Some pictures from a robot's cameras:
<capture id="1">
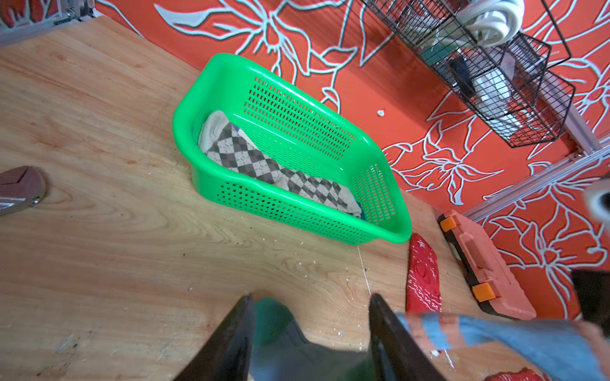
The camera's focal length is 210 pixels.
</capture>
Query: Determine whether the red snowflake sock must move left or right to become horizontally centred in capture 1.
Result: Left
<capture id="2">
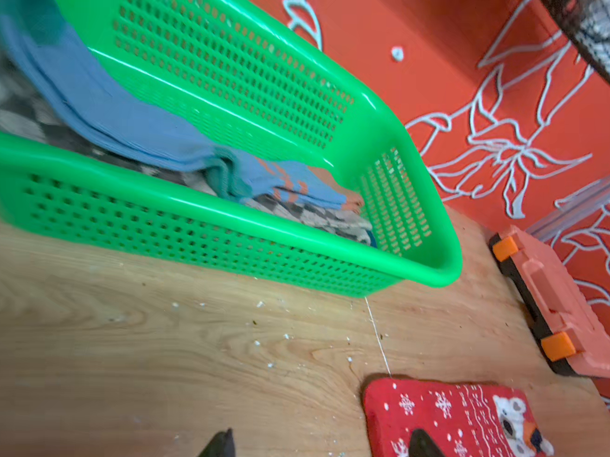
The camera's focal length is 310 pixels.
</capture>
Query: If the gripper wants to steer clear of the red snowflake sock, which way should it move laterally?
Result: Left
